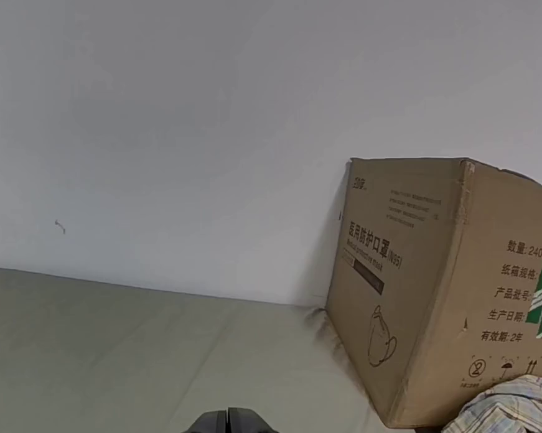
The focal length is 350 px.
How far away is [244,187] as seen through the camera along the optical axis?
1.09 metres

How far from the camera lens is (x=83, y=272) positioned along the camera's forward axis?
1074mm

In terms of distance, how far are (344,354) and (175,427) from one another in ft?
1.61

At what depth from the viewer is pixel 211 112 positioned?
3.427 ft

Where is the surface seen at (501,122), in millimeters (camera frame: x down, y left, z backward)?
(-369, -859, -1126)

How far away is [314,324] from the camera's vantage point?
1.00m

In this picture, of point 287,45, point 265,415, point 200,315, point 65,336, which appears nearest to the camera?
point 265,415

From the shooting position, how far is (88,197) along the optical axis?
1.04 meters

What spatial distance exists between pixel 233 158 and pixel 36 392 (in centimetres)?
82.2

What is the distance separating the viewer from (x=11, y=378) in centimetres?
48.4

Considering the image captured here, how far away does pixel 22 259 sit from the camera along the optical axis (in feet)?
3.43

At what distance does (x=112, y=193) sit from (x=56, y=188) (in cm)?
20.4

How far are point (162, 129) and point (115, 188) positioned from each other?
9.52 inches

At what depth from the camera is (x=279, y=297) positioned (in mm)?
1150

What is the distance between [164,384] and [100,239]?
2.103 ft

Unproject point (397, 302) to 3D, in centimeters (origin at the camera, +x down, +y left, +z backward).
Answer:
(16.4, -25.4, -65.9)

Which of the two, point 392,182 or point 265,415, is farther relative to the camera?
point 392,182

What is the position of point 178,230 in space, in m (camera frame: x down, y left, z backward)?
(0.041, 0.289, -1.088)

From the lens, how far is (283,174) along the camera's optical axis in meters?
1.09

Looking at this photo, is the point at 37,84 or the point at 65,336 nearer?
the point at 65,336

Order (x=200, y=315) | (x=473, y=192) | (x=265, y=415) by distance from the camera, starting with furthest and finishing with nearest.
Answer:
(x=200, y=315), (x=265, y=415), (x=473, y=192)

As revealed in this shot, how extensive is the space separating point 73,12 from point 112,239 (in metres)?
0.80

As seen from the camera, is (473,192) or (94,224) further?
(94,224)
